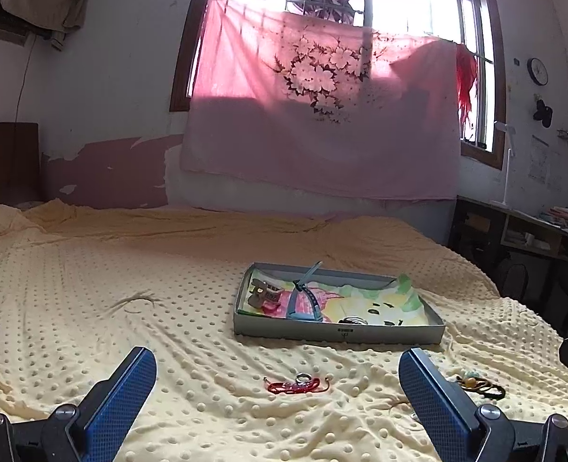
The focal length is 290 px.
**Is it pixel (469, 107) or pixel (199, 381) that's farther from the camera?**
pixel (469, 107)

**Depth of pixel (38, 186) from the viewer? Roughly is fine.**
4 ft

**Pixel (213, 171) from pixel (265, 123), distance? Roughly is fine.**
1 ft

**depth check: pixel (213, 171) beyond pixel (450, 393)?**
yes

